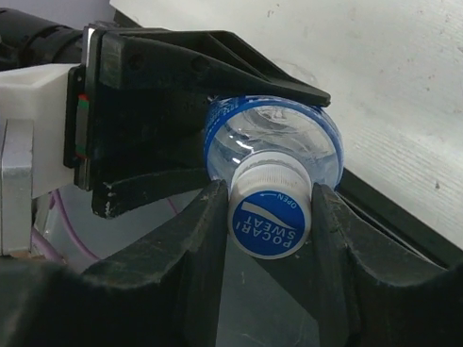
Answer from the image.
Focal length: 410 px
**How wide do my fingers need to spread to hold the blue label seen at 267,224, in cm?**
approximately 2.3 centimetres

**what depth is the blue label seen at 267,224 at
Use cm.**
approximately 12.9 centimetres

